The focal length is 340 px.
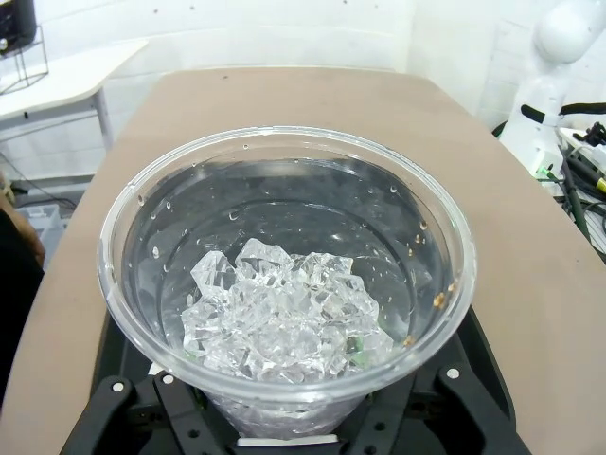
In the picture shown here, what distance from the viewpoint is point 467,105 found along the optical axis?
1.50 meters

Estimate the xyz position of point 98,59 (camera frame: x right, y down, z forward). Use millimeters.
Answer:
(-571, -508, 787)

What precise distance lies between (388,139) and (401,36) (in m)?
1.16

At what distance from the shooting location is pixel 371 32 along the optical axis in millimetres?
1251

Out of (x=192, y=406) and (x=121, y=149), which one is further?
(x=121, y=149)

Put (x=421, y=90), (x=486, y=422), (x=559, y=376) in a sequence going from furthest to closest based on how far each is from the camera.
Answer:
(x=421, y=90)
(x=559, y=376)
(x=486, y=422)

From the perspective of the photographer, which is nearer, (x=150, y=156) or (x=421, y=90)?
(x=150, y=156)

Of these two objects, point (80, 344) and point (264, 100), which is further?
point (264, 100)

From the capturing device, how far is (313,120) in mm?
461

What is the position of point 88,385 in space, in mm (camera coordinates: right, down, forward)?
(-134, 97, 179)

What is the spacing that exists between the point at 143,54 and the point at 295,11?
0.66 meters

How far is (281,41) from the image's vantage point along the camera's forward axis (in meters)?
1.26

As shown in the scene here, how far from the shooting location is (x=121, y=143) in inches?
16.33

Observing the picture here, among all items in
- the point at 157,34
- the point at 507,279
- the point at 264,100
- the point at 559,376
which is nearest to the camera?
the point at 559,376

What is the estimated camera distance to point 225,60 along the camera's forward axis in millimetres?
1289

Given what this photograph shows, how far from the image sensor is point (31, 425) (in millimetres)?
150

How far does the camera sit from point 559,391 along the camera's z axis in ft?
0.60

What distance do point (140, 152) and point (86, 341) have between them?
26.8 centimetres

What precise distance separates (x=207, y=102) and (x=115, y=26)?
3.517ft

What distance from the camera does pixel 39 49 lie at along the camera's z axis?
104.0 cm

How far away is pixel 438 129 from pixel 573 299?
322 mm

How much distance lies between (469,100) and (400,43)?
0.48m

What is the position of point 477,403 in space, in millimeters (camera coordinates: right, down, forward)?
(50, 46, 77)
